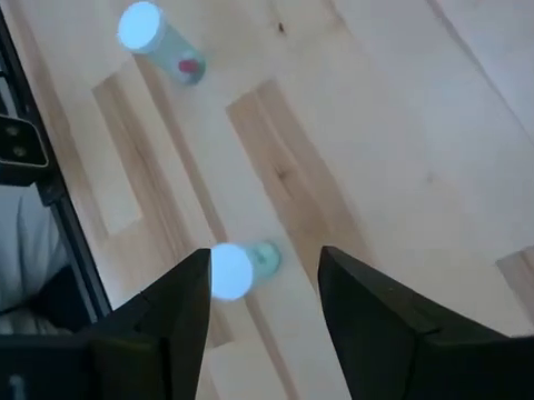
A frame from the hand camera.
### Up-down offset from the TCP line to the pale green bottle at (234, 270), per the wrist camera? No need to be exact. Use a full sentence.
Looking through the wrist camera, the vertical separation between the gripper's forward line and the pale green bottle at (234, 270) is 3 centimetres down.

### The gripper needs to line up with the pale green bottle at (234, 270); what side-to-side move does that take? No need to be exact. Use a full sentence.
Lining my fingers up with the pale green bottle at (234, 270) takes a sideways move of 1 centimetre to the left.

### From the tips of the fingers, how far forward along the approach axis is the pale green bottle at (234, 270)? No need to be exact. Use a full sentence.
Along the gripper's pointing direction, the pale green bottle at (234, 270) lies ahead of the fingertips by 5 centimetres.

